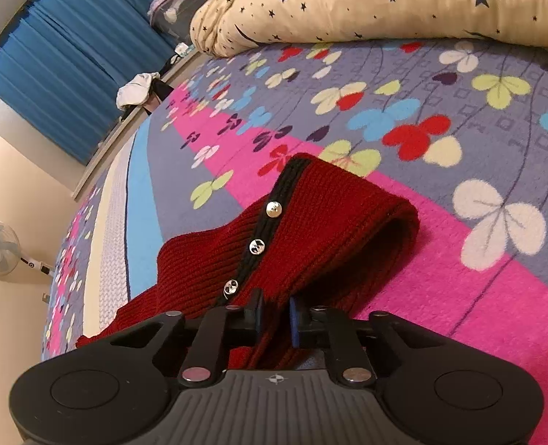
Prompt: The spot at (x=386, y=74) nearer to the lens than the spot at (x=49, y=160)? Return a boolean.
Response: True

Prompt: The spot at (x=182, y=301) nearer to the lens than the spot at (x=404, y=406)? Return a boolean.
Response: False

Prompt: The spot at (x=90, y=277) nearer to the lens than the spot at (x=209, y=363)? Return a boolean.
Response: False

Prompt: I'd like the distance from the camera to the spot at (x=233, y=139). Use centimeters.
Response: The distance from the camera to the spot at (x=233, y=139) is 43.4 centimetres.

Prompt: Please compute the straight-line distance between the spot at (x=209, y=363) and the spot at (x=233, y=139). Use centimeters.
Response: Measured in 3D, the distance from the spot at (x=209, y=363) to the spot at (x=233, y=139) is 41.5 centimetres.

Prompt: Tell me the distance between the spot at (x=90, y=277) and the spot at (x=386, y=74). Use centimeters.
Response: The distance of the spot at (x=90, y=277) from the spot at (x=386, y=74) is about 71.7 centimetres.

